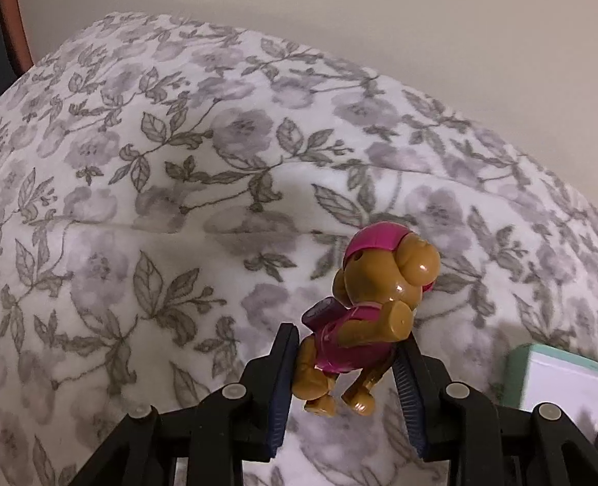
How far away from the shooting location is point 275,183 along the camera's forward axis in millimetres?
272

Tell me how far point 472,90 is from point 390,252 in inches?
13.47

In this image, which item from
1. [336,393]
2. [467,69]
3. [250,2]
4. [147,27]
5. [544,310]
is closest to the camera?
[336,393]

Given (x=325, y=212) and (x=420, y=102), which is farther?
(x=420, y=102)

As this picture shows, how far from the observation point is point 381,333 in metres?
0.089

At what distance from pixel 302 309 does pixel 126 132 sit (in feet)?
0.856

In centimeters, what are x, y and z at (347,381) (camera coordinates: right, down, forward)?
(2.8, 8.5, 17.9)

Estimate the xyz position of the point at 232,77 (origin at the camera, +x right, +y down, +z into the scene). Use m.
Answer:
(-0.084, -0.196, 0.336)

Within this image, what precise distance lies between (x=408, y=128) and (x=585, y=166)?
0.274 m

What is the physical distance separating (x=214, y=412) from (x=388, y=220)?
0.738 ft

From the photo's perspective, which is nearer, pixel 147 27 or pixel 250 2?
pixel 250 2

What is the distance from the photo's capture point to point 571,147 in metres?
0.294

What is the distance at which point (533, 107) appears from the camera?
0.960 ft

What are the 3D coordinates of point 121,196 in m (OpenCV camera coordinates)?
(-0.164, -0.043, 0.255)

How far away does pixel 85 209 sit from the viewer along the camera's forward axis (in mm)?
245

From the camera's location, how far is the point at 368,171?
0.283 m

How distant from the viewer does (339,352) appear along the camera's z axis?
0.097 metres

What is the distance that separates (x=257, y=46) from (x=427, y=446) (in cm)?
45.7

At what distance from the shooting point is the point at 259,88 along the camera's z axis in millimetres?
329

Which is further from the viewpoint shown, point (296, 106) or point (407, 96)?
point (407, 96)

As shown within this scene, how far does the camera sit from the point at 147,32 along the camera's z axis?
0.392 metres

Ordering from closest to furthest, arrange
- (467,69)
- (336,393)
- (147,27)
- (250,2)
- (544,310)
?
(336,393) → (544,310) → (467,69) → (250,2) → (147,27)

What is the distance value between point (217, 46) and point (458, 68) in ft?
1.056
